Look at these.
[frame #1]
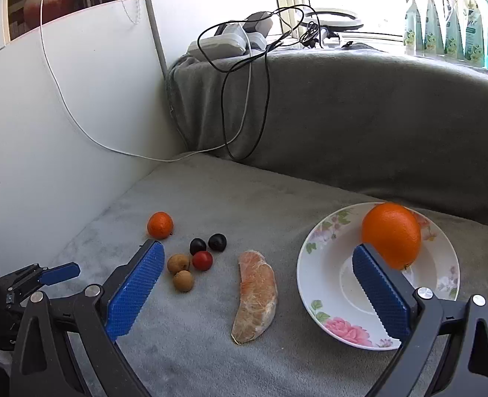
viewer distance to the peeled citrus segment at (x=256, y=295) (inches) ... 8.2
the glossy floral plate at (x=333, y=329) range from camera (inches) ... 6.2
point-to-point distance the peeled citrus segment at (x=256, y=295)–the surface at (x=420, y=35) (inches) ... 27.0
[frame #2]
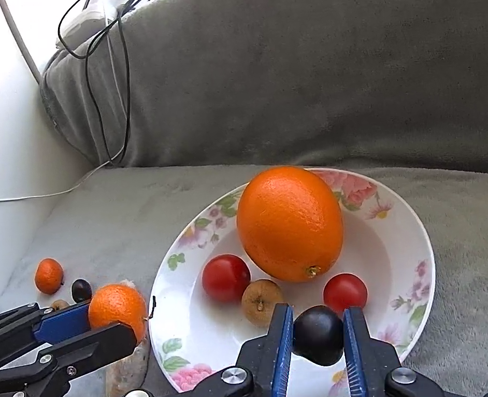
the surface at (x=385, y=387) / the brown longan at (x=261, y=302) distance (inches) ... 4.4
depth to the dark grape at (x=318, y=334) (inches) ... 4.2
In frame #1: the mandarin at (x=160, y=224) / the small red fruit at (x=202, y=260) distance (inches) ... 3.6
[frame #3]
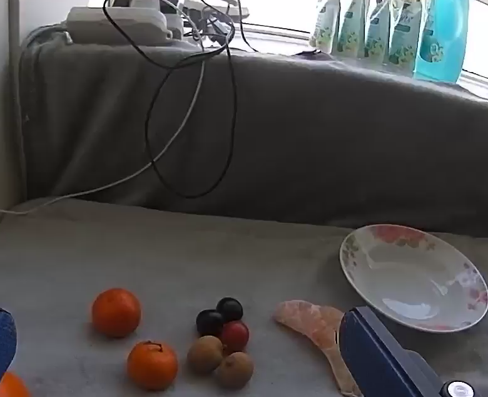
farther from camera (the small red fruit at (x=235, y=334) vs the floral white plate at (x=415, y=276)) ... floral white plate
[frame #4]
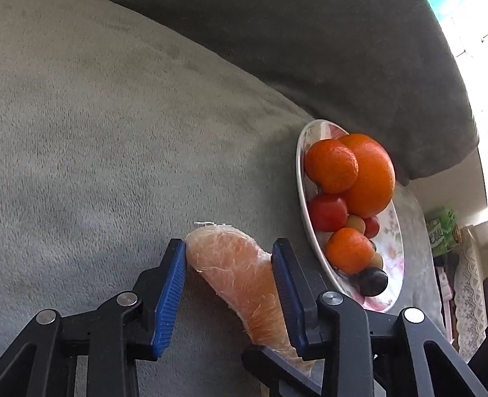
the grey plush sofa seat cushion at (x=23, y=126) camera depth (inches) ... 3.9
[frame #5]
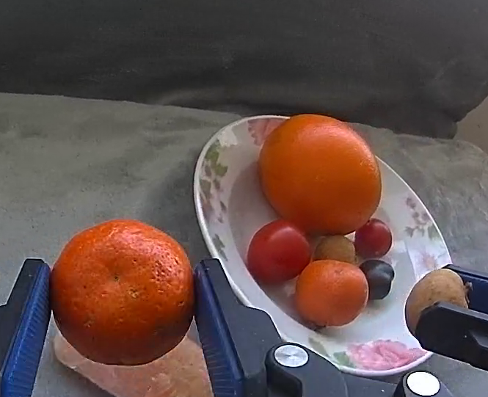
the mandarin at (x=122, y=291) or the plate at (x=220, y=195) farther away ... plate
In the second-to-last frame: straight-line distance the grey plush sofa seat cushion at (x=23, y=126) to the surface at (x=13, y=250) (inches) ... 2.3
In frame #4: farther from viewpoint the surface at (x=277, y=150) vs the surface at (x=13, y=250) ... surface at (x=277, y=150)
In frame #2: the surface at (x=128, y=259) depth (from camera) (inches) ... 11.7
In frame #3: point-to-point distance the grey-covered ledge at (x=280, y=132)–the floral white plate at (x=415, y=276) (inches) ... 9.1
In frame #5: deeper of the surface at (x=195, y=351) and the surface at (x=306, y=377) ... surface at (x=195, y=351)
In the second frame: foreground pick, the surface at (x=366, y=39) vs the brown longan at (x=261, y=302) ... brown longan at (x=261, y=302)
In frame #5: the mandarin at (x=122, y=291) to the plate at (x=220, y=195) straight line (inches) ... 5.3
